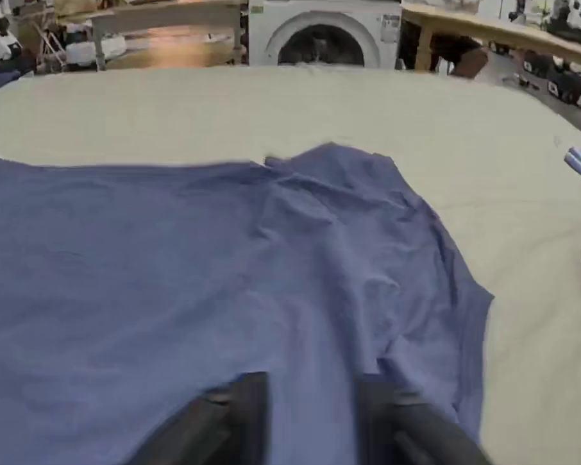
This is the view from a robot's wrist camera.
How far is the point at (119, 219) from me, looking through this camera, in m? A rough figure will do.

~0.36 meters

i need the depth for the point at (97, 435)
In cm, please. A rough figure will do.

~19 centimeters

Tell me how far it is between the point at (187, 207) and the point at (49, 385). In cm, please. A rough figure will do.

~22 centimeters

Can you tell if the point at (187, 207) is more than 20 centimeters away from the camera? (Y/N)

Y

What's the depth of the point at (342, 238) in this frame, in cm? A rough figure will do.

~33 centimeters

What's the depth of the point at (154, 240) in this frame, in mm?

~344 millimeters

